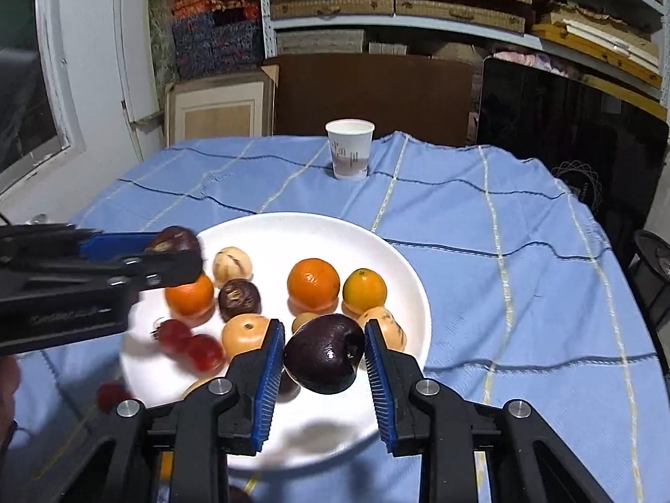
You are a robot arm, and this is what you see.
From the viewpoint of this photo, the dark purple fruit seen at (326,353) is 0.110 m away.
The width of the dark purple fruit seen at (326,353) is 0.028 m.
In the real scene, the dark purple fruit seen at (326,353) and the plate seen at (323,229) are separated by 0.228 m, point to point.
